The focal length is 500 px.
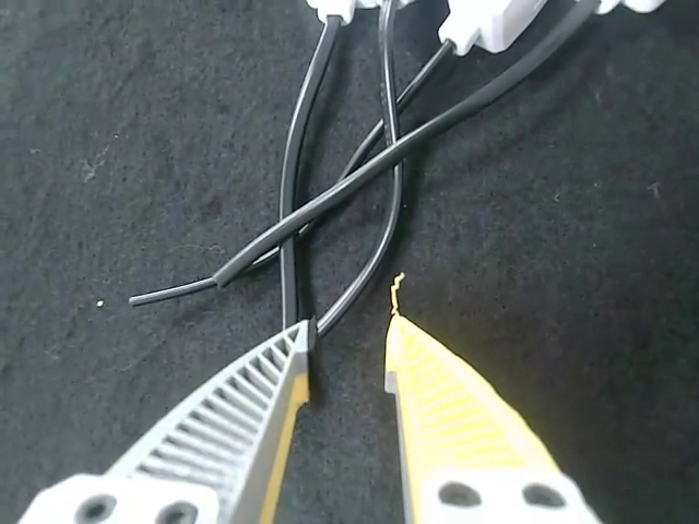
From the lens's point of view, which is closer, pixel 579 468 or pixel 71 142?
pixel 579 468

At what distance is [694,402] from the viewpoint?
0.398 feet

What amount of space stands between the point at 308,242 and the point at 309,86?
5.1 cm

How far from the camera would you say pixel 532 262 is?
13.8 centimetres

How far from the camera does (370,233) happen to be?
0.153 metres

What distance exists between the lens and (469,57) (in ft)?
0.501

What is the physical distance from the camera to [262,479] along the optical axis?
0.087 metres

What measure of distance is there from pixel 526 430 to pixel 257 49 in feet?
0.490

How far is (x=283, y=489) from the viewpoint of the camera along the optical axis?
0.484 ft

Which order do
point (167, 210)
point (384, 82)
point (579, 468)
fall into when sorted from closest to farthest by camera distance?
point (579, 468) → point (384, 82) → point (167, 210)

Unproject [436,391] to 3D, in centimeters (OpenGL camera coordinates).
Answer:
(2.0, -2.8, -10.2)

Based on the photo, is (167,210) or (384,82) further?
(167,210)

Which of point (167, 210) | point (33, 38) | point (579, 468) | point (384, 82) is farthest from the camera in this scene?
point (33, 38)

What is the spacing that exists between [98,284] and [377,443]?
113 millimetres

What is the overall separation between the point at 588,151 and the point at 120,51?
0.172m

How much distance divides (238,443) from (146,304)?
0.327ft

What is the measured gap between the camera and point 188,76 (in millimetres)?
183

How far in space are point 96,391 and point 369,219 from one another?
0.364 feet

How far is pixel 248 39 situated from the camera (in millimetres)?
178

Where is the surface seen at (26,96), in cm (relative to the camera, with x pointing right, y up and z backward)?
(-12.9, 6.6, -20.6)

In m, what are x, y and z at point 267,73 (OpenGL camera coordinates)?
(-0.025, 0.063, -0.173)

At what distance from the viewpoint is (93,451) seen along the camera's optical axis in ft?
0.553
